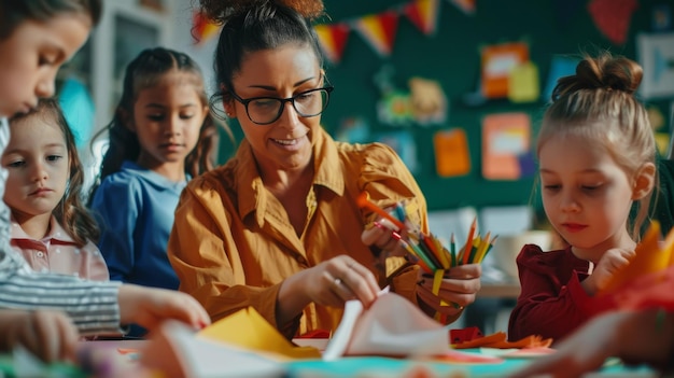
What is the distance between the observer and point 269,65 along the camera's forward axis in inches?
49.2

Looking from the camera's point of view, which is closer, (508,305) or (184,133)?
(184,133)

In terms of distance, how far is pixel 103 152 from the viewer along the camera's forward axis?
6.47 ft

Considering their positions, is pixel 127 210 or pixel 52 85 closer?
pixel 52 85

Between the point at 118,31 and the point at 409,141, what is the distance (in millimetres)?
1718

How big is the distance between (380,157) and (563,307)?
0.47 metres

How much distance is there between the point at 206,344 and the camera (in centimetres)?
65

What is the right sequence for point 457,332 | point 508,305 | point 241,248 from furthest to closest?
point 508,305, point 241,248, point 457,332

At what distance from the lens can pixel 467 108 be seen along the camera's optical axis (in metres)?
4.04

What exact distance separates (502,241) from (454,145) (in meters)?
1.70

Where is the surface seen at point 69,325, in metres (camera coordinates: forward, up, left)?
(0.65, -0.12, 0.23)

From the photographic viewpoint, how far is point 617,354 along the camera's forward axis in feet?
2.09

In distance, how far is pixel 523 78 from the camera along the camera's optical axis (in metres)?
3.91

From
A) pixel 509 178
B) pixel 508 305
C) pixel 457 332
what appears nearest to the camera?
pixel 457 332

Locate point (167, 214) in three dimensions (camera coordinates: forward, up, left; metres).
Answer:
(1.75, -0.06, 0.39)

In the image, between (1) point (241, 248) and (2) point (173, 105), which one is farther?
(2) point (173, 105)

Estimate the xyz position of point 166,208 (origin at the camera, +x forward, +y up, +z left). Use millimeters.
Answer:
(1745, -44, 391)

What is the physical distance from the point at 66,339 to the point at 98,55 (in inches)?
145

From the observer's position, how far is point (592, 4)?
3770mm

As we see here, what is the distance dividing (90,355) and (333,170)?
813 millimetres

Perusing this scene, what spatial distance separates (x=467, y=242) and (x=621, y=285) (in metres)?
0.31

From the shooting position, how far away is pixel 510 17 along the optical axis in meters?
3.95

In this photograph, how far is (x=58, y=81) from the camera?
3711 millimetres
